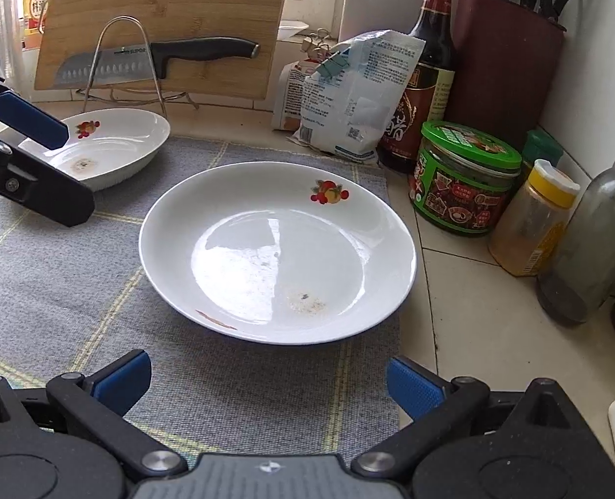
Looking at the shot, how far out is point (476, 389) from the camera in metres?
0.082

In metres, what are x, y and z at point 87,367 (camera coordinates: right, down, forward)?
(-0.122, 0.065, 0.168)

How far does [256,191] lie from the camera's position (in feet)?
0.955

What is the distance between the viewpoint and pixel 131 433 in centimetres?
5.8

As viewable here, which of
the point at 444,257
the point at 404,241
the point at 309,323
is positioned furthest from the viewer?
the point at 444,257

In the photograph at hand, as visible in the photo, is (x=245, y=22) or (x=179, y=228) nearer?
(x=179, y=228)

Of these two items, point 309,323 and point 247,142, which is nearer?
point 309,323

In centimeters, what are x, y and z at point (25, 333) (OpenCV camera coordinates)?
(-17.4, 5.1, 17.3)

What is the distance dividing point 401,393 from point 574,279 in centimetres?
22.4

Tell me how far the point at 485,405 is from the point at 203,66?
414 mm

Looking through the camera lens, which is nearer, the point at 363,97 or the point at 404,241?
the point at 404,241

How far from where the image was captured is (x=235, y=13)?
350 millimetres

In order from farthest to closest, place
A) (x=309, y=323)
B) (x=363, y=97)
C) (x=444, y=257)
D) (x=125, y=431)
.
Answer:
1. (x=363, y=97)
2. (x=444, y=257)
3. (x=309, y=323)
4. (x=125, y=431)

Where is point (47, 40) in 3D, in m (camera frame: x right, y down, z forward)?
(-0.359, -0.312, 0.360)

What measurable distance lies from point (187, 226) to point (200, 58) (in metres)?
0.225

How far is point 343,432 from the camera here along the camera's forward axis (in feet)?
0.551

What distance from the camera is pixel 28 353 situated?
0.164m

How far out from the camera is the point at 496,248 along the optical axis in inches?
11.86

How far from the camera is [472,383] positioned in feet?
0.283

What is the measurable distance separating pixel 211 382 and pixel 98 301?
0.313 feet

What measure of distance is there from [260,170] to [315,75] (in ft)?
0.496

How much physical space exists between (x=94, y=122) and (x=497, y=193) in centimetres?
43.9

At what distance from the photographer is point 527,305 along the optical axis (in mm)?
265
